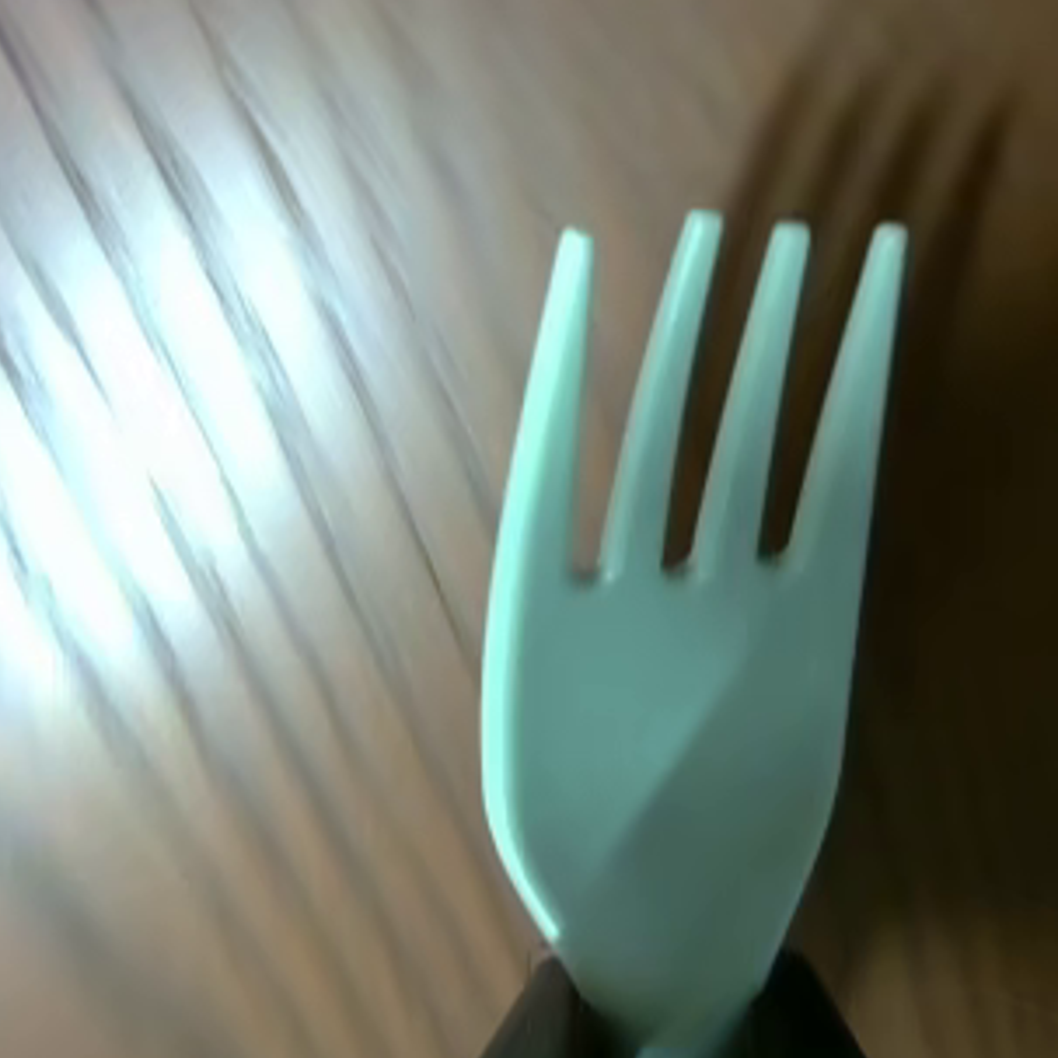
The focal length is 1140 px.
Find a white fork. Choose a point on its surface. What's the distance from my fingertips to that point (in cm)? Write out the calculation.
Where the fingertips would meet: pixel (632, 1018), depth ≈ 9.5 cm
White fork: pixel (661, 672), depth ≈ 8.5 cm
Ahead = object depth - fingertip depth = 8.5 - 9.5 = -1.0 cm
Right of the fingertips ≈ 0.2 cm
Down from the fingertips ≈ -3.0 cm
Straight-line distance = sqrt(ahead^2 + right^2 + down^2) = sqrt((-1.0)^2 + 0.2^2 + (-3.0)^2) = 3.2 cm
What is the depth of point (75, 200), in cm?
7.4
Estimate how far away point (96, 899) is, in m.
0.106
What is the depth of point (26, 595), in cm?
9.0
